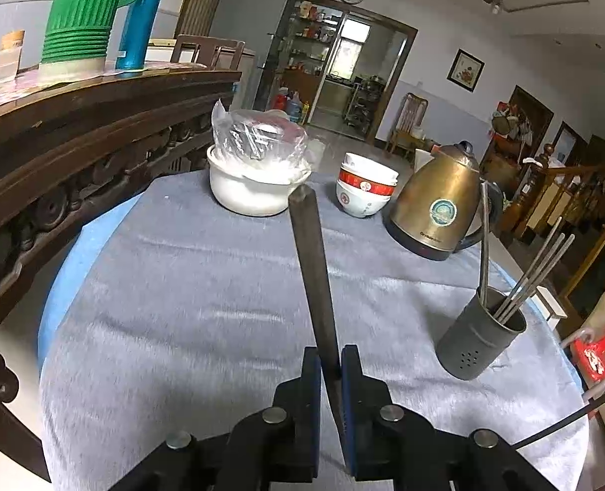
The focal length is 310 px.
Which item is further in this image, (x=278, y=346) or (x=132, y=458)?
(x=278, y=346)

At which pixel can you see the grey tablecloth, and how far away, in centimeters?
(187, 313), 30.9 centimeters

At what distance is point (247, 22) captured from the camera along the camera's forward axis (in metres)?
2.22

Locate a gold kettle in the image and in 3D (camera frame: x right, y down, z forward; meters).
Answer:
[441, 206], at (0.252, -0.075, 0.517)

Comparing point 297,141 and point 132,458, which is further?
point 297,141

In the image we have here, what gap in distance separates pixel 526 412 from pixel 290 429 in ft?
1.38

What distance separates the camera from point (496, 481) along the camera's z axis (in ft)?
0.14

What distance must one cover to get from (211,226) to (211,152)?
0.422 ft

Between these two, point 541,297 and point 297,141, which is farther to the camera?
point 541,297

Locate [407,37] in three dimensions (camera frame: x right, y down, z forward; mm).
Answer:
(1467, -3158, 3594)

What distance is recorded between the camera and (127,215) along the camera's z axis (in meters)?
0.41

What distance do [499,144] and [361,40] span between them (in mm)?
2829

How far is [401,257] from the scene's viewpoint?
1.769 ft

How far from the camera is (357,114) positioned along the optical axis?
4.72 metres

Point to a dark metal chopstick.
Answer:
[312, 263]

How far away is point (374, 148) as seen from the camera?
4.42 metres

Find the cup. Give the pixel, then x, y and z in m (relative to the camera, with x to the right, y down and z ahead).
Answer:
(479,341), at (0.201, 0.106, 0.295)

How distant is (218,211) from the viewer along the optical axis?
0.50 metres

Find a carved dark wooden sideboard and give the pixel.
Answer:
(27,149)

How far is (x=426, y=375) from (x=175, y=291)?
1.020 feet

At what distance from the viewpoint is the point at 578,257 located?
209.8 cm

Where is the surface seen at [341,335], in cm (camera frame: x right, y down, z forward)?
(4.5, 10.4, 34.2)
